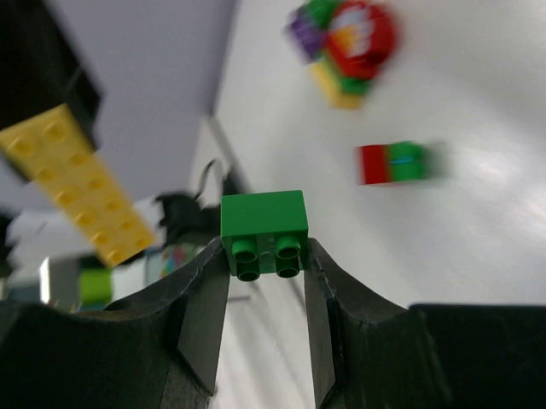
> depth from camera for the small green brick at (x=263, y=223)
0.124 m.
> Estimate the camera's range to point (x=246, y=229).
0.123 m.
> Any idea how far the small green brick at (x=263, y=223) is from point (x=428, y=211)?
0.199 m.
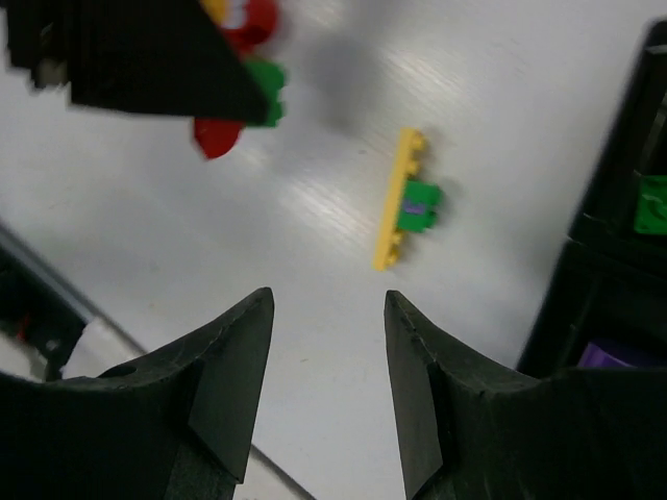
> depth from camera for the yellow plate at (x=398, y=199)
0.268 m.
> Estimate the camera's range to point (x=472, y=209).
0.284 m.
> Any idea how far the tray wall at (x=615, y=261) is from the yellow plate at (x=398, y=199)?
0.126 m.
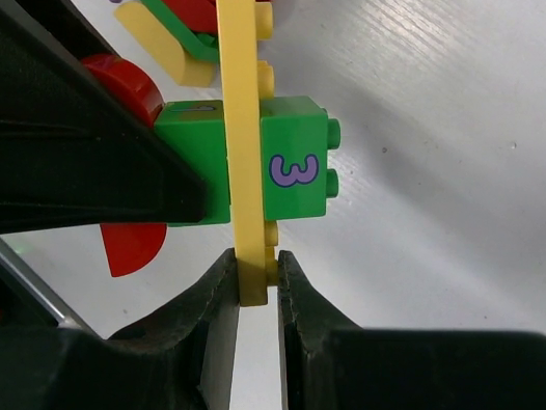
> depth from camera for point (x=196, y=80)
0.250 m.
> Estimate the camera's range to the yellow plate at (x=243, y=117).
0.115 m.
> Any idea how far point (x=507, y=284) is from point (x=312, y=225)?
0.113 m.
